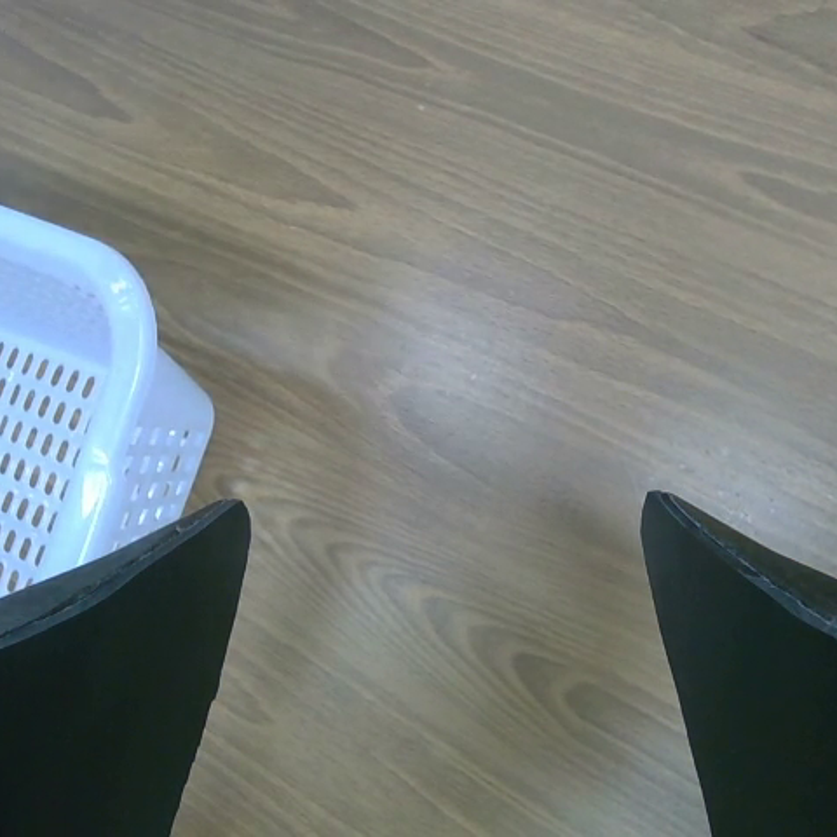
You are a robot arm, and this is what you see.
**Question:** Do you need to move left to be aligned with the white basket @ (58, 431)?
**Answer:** yes

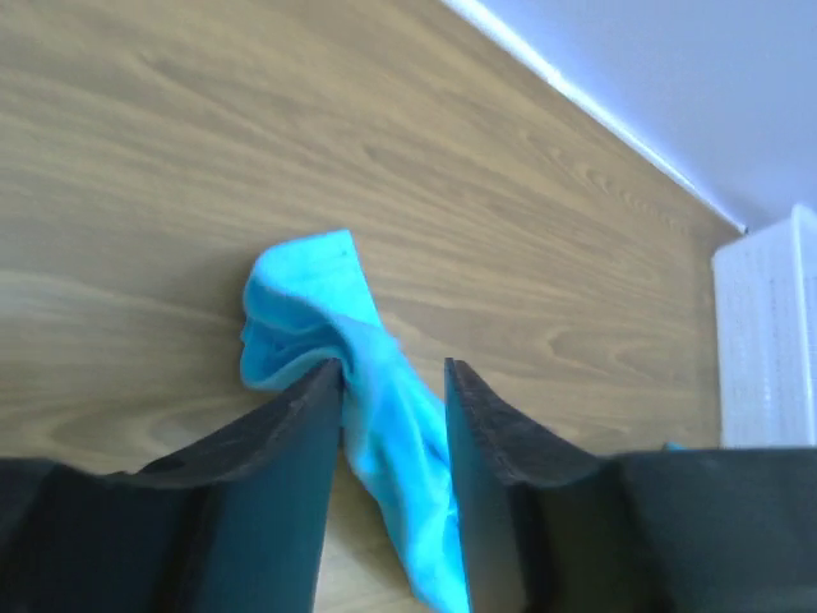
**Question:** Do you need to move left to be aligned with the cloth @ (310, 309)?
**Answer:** yes

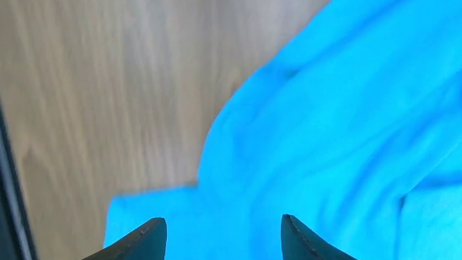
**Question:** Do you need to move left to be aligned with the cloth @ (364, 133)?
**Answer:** no

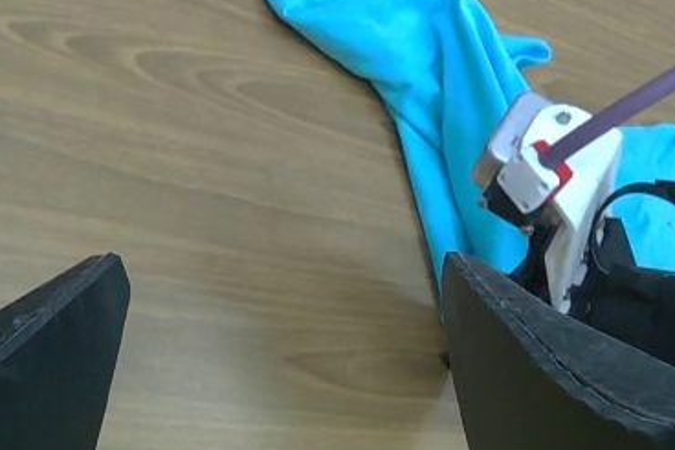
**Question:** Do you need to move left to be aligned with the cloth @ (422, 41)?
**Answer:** no

